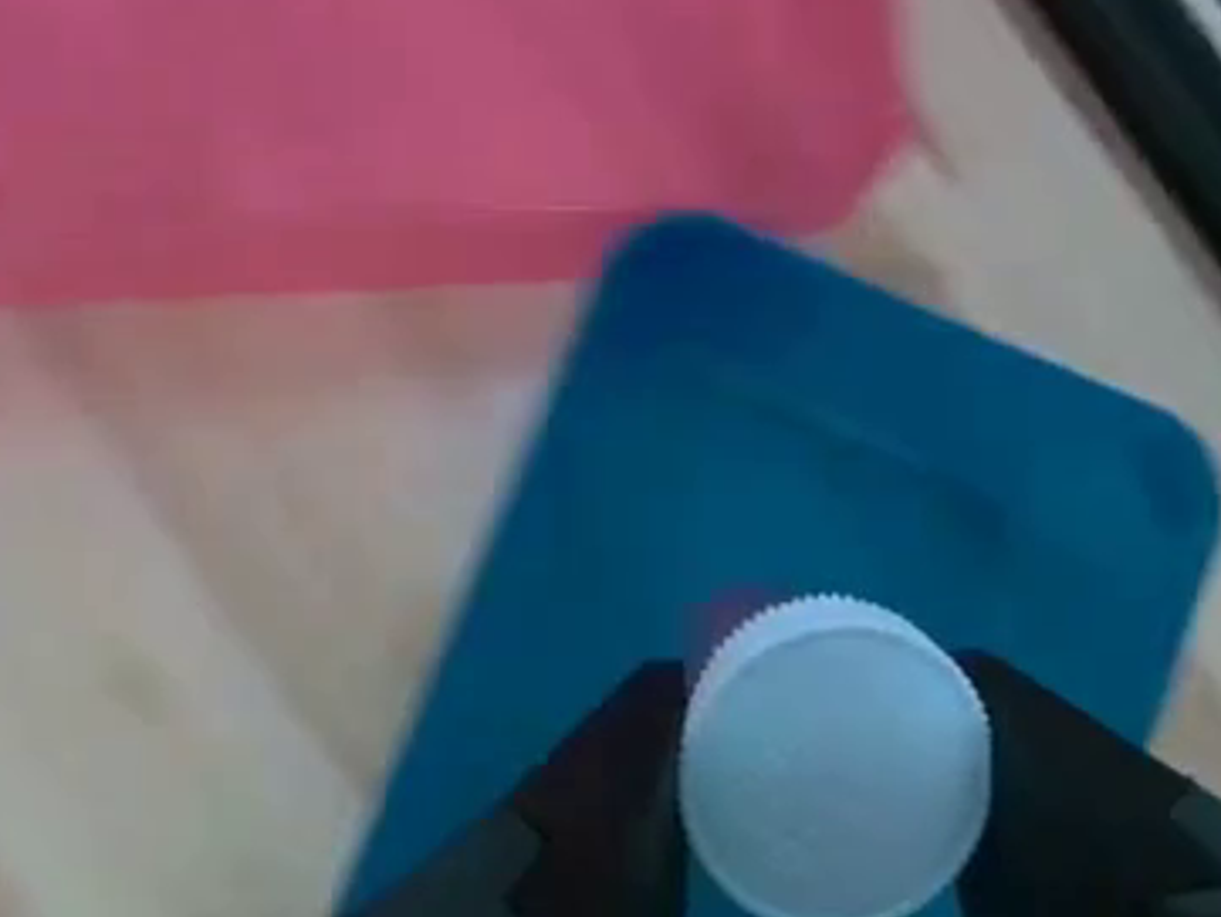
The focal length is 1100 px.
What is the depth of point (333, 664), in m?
0.247
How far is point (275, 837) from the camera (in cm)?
24.2
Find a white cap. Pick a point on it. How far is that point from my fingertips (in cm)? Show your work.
Where the fingertips would meet: at (764, 699), depth ≈ 10.9 cm
White cap: at (833, 759), depth ≈ 8.3 cm
Ahead = object depth − fingertip depth = 8.3 − 10.9 = -2.6 cm
Right of the fingertips ≈ 0.3 cm
Down from the fingertips ≈ 0.0 cm
Total distance = √(ahead² + right² + down²) = √((-2.6)² + 0.3² + 0.0²) = 2.6 cm
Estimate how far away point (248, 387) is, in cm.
25.1
